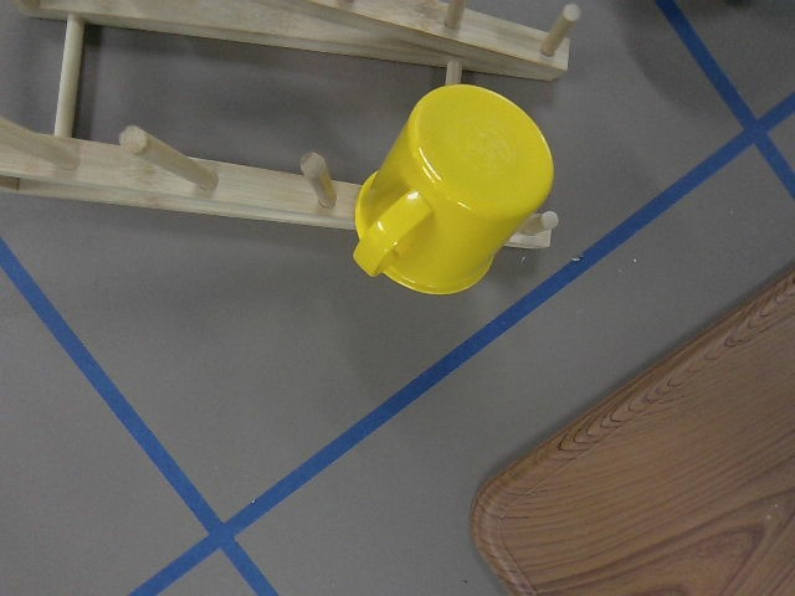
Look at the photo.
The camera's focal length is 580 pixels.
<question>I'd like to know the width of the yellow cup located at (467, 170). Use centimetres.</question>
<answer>Maybe 6.2 centimetres.</answer>
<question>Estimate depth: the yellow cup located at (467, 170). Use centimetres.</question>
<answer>Around 22.7 centimetres.</answer>
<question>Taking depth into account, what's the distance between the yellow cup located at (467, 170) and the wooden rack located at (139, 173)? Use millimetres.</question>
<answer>Best guess: 146 millimetres.</answer>
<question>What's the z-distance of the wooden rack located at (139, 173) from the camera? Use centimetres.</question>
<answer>It's roughly 25.8 centimetres from the lens.</answer>
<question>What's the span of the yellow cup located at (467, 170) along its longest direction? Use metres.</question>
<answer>Around 0.093 metres, longest side.</answer>
